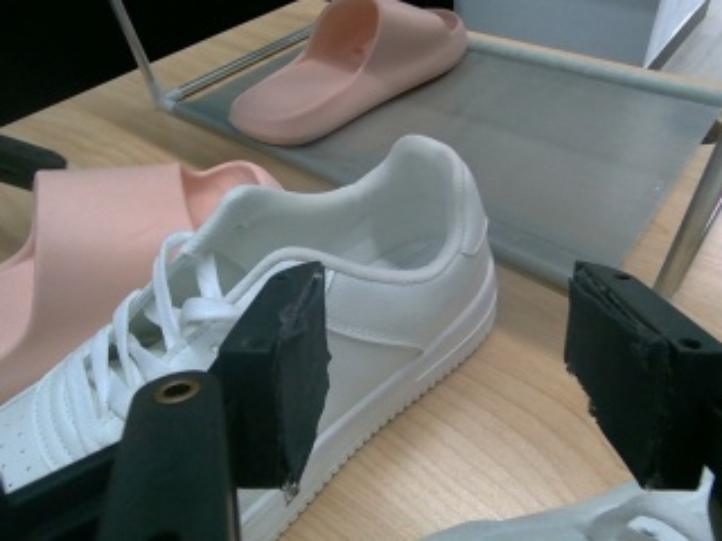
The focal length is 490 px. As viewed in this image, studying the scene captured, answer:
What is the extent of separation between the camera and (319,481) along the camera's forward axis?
21.2cm

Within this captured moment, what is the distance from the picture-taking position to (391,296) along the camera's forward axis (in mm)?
190

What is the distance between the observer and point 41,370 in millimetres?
275

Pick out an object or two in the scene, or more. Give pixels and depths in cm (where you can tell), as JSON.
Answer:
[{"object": "grey metal shelf", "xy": [580, 125], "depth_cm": 38.1}, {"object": "pink foam slide", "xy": [50, 294], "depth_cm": 25.5}, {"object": "white lace-up sneaker", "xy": [377, 307]}]

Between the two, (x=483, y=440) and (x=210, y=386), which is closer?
(x=210, y=386)

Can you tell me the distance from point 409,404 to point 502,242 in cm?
12.3

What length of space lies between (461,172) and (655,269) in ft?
0.501

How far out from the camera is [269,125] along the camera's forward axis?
397mm

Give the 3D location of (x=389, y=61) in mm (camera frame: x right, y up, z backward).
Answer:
(25, 183, -427)

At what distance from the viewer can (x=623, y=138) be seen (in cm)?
36.0

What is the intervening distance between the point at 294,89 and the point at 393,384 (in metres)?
0.302

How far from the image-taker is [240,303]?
0.174 metres

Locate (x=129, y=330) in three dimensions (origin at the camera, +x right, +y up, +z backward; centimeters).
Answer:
(-9.0, -2.3, -20.0)

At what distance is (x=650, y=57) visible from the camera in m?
1.569

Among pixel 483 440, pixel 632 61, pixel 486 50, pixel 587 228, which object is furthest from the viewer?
pixel 632 61

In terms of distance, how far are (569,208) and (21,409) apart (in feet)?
1.009

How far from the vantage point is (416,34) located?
17.01 inches

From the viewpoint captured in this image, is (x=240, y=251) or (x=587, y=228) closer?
(x=240, y=251)
